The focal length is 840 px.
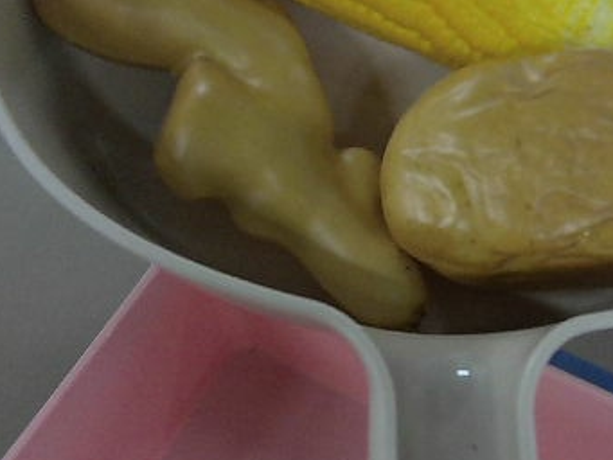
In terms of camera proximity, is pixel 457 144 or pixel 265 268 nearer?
pixel 457 144

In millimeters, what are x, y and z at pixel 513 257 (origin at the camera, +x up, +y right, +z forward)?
(-6, 42, 167)

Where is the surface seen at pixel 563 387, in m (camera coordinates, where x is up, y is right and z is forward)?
(-0.059, 0.096, 0.304)

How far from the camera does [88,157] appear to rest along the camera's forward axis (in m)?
0.203

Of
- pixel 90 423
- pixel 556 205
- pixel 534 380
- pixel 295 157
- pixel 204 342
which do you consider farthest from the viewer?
pixel 204 342

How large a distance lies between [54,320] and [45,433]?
12.7cm

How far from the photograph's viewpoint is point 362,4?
0.648 feet

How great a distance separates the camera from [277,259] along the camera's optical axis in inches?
7.84

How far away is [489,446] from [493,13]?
0.327 feet

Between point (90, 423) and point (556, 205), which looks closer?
point (556, 205)

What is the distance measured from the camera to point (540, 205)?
6.53 inches

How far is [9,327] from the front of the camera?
17.47 inches

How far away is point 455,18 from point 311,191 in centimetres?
5.2

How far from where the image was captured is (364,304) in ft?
0.600

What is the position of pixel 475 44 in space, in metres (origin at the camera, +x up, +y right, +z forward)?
(0.043, 0.039, 0.191)

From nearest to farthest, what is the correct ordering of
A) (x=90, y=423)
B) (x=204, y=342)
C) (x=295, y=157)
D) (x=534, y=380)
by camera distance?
(x=534, y=380), (x=295, y=157), (x=90, y=423), (x=204, y=342)

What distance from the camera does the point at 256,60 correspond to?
0.192 m

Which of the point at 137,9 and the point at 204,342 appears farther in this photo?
the point at 204,342

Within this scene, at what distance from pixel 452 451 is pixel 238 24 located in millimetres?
108

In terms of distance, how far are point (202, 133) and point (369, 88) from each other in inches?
2.17

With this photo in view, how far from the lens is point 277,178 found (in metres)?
0.183

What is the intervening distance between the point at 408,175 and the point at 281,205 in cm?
2.8

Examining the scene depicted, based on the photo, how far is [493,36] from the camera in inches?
7.43
